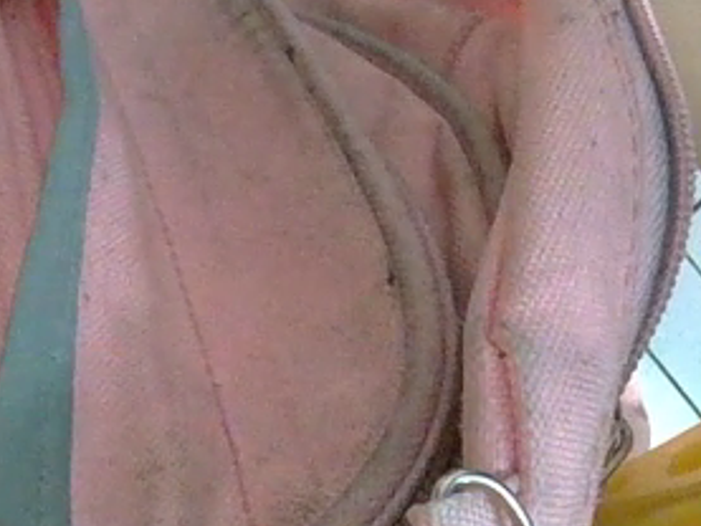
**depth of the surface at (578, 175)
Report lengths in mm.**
Approximately 109 mm.

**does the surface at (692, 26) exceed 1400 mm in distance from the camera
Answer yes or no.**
No.

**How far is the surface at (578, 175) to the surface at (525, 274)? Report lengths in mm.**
Approximately 16 mm.

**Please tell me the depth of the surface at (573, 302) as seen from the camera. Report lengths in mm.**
Approximately 100 mm.

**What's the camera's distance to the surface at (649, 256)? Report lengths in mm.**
Approximately 112 mm.

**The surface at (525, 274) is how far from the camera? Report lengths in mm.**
Approximately 99 mm.

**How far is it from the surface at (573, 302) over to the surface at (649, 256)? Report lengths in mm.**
Approximately 18 mm.

